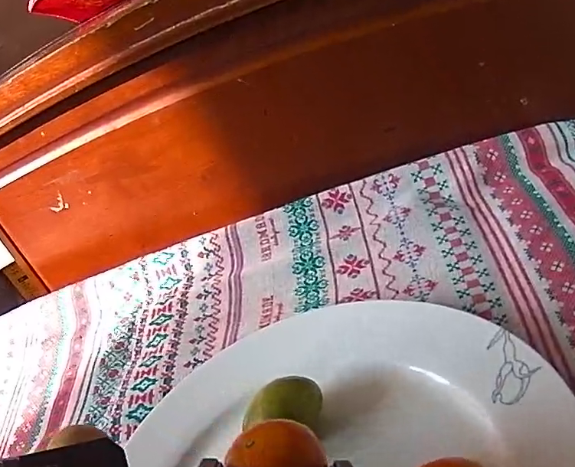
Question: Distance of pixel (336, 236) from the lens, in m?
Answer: Approximately 0.338 m.

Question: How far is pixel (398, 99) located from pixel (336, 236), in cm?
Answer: roughly 9.1 cm

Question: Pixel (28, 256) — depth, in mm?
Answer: 411 mm or so.

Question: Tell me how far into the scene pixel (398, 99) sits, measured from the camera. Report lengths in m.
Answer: Approximately 0.332 m.

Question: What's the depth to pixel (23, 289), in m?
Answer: It's roughly 0.602 m from the lens.

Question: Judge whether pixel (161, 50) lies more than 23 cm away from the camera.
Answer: yes

